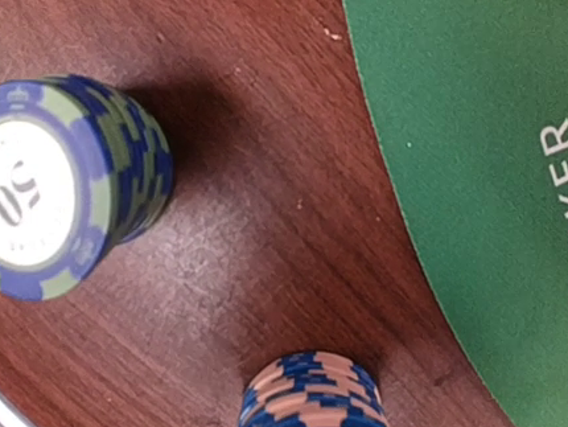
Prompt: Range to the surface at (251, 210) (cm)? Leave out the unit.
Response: 11.3

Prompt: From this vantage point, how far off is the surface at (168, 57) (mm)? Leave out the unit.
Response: 107

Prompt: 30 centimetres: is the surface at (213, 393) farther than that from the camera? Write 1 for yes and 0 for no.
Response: 0

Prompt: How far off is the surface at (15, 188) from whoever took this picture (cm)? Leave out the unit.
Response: 7.0

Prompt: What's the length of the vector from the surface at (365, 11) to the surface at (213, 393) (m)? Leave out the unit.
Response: 0.112

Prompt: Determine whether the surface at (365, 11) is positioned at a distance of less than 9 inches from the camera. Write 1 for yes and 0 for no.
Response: 1

